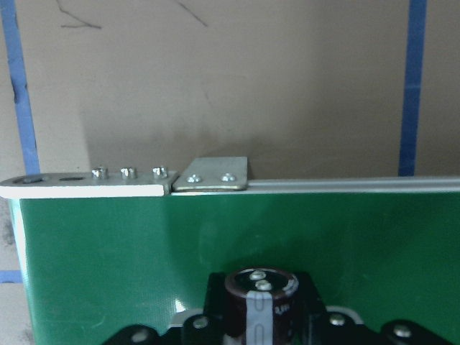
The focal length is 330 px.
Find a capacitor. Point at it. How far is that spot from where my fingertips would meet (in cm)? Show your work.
Where the fingertips would meet: at (257, 293), depth ≈ 16.0 cm
Capacitor: at (259, 316), depth ≈ 12.6 cm
Forward = object depth - fingertip depth = 12.6 - 16.0 = -3.4 cm
Right of the fingertips ≈ -0.2 cm
Down from the fingertips ≈ -0.4 cm
Straight-line distance = √(forward² + right² + down²) = √((-3.4)² + (-0.2)² + (-0.4)²) = 3.4 cm
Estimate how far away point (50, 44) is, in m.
0.204
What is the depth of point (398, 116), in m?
0.202
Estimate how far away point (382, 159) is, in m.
0.208
